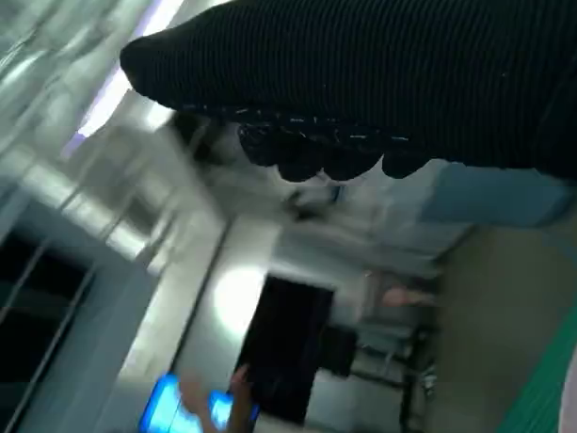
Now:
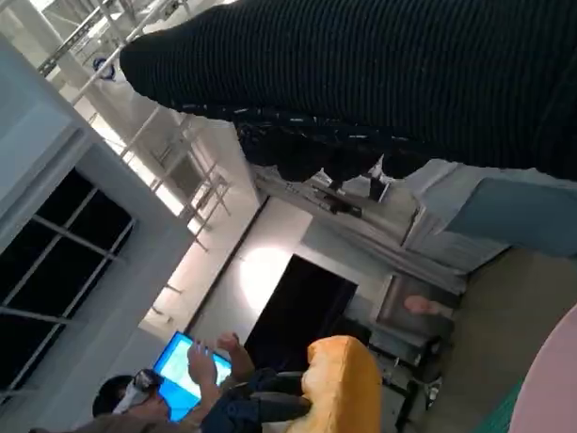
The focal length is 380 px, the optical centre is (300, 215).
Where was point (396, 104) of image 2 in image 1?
on the gripper
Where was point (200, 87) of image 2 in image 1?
on the gripper
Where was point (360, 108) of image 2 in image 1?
on the gripper
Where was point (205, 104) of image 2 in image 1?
on the gripper
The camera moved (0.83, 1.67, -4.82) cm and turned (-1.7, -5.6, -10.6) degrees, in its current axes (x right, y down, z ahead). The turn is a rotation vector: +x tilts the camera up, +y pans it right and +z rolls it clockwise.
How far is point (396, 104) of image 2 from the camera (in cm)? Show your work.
Same point in image 1: it moves with the camera, so can't triangulate
Depth by eye ≈ 8.0 cm
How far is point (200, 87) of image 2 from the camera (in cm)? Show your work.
Same point in image 1: it moves with the camera, so can't triangulate
Depth by eye ≈ 9.4 cm
